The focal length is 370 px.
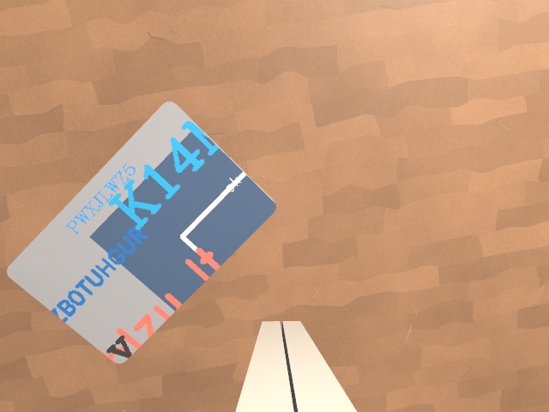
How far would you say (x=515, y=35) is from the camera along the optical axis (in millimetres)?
131

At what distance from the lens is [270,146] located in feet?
0.430

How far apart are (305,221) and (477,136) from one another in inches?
2.80

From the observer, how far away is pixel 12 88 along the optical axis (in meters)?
0.122

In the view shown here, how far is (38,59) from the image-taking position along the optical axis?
122 mm

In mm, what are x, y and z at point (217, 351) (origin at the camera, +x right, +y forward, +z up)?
(-22, 141, -56)

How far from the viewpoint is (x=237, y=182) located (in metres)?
0.131

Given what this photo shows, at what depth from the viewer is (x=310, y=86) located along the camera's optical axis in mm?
129

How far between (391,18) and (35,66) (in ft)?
0.400

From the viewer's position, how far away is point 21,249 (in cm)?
13.0

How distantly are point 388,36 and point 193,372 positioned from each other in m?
0.144

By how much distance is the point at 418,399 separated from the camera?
0.151 metres

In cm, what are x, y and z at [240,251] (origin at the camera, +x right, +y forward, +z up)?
(-1.3, 13.6, -1.7)

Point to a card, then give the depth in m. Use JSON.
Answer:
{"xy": [142, 234], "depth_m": 0.132}
